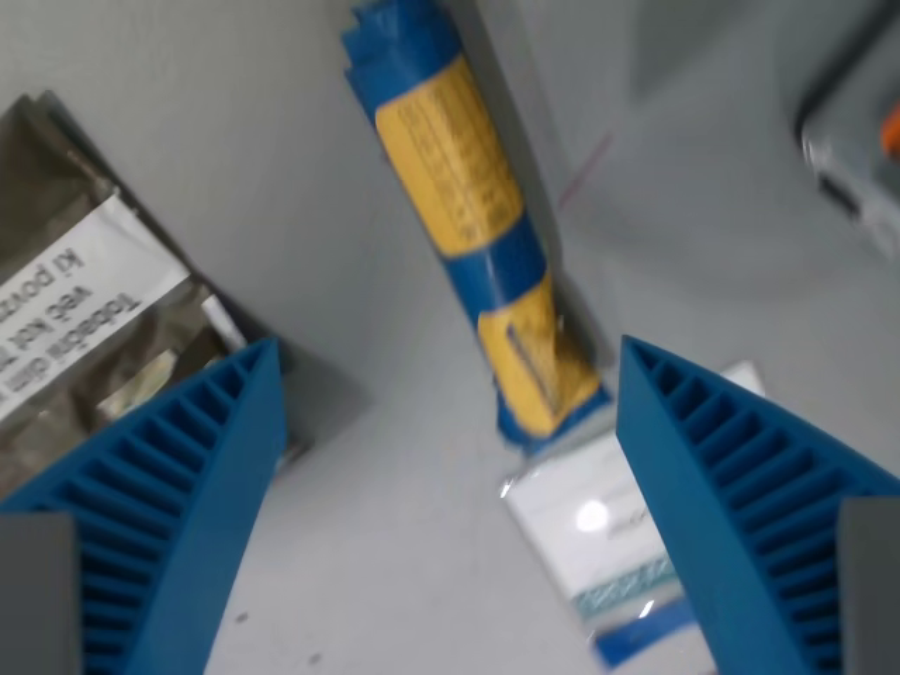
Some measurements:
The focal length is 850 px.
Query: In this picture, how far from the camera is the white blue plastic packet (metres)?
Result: about 0.335 m
